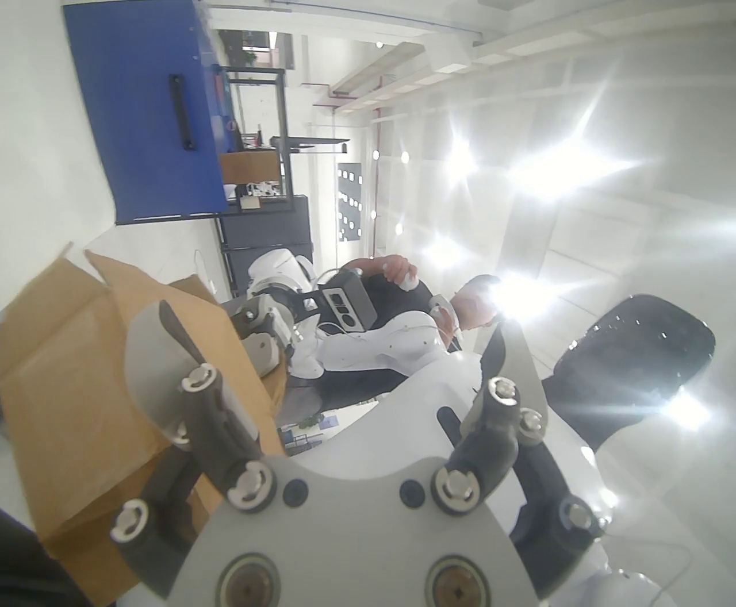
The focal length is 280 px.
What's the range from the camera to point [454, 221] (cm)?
564.1 centimetres
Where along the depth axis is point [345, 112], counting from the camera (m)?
7.213 metres
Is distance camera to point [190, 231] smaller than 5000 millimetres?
Yes
